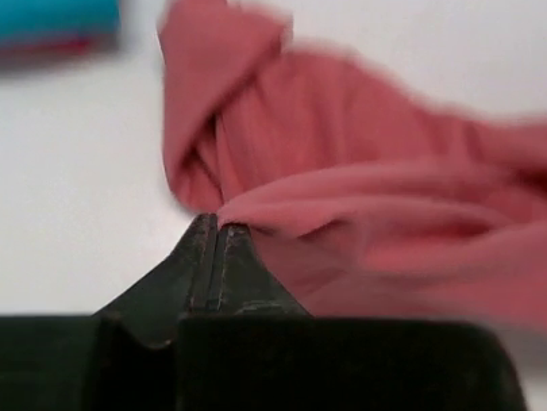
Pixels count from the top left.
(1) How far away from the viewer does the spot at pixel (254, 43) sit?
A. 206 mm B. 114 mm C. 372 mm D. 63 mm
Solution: C
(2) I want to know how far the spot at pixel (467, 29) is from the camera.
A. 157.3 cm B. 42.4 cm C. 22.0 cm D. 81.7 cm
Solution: B
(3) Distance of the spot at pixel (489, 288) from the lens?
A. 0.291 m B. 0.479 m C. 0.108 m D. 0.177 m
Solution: A
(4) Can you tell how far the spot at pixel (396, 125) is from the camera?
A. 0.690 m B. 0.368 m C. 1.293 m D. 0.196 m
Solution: B
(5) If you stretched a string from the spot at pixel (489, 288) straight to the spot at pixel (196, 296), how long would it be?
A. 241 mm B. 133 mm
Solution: A
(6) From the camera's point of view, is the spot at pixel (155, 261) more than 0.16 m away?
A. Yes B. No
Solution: A
